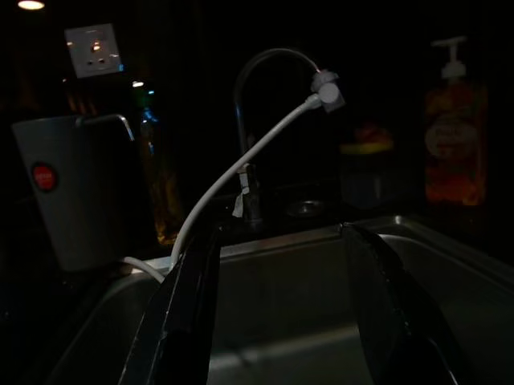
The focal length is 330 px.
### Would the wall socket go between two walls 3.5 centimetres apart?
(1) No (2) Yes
(1)

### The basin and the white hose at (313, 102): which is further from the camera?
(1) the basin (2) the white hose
(1)

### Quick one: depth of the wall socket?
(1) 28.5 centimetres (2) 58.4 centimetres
(2)

